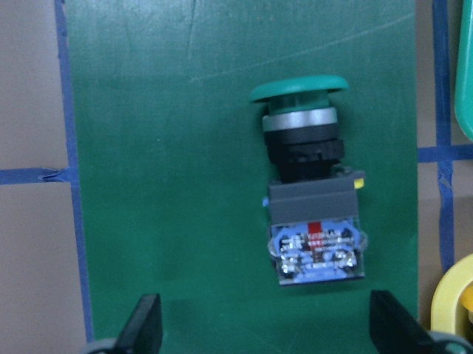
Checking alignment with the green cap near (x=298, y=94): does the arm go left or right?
right
